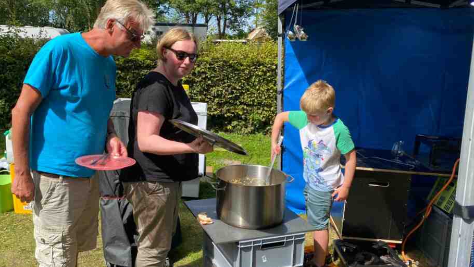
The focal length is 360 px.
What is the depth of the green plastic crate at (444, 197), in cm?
308.4
